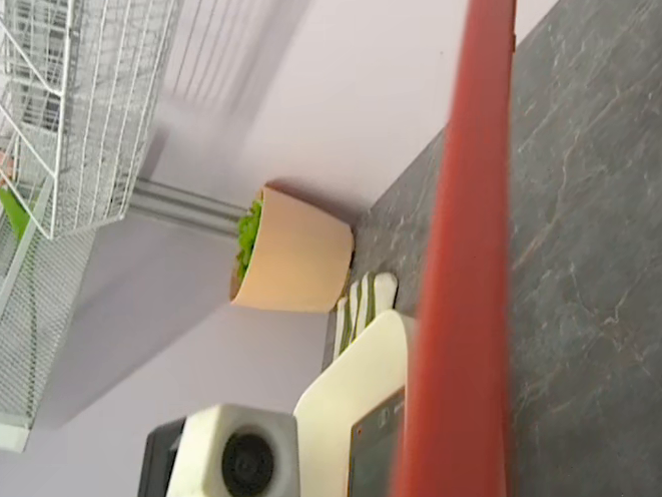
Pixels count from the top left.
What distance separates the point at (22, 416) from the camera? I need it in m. Looks like 0.645 metres.
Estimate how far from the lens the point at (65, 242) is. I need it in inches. 27.5 inches.
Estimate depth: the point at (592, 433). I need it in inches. 14.0 inches.
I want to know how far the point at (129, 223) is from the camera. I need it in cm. I'd say 85.9 centimetres.
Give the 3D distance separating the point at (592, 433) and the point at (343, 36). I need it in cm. That's roughly 37.8 centimetres.
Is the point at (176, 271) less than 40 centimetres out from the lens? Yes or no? No.
